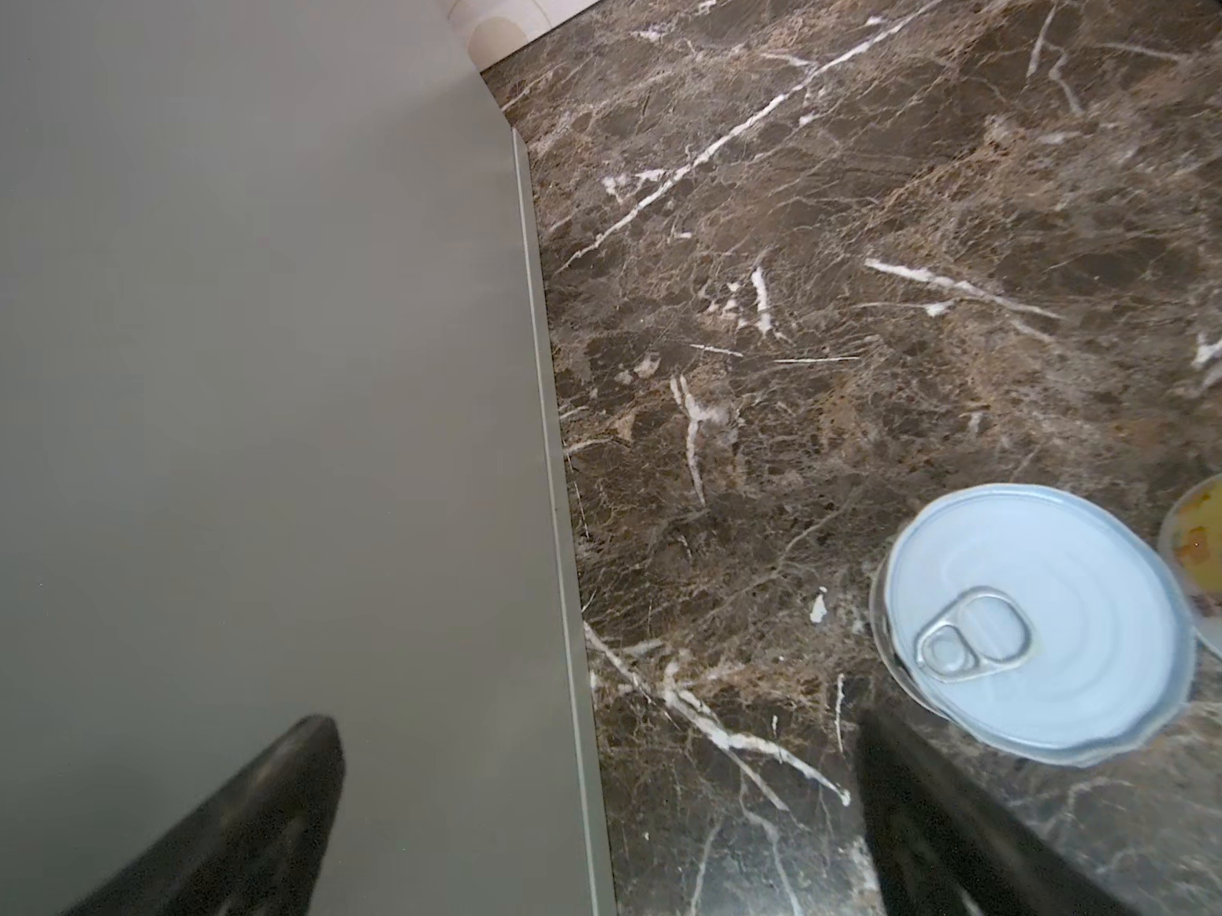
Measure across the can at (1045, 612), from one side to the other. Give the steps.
Real size ≈ 7.4 cm
Edges: (972, 733), (1106, 512)
Apparent size = √((1106 − 972)² + (733 − 512)²) = 258 px
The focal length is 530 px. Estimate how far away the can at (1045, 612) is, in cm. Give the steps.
Depth = focal length × real size / apparent size = 530 × 7.4 / 258 = 15.2 cm
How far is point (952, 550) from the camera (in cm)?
17.2
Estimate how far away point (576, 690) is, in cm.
24.8
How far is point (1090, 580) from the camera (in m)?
0.157
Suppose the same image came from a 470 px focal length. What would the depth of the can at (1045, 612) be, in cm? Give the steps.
Depth = focal length × real size / apparent size = 470 × 7.4 / 258 = 13.5 cm
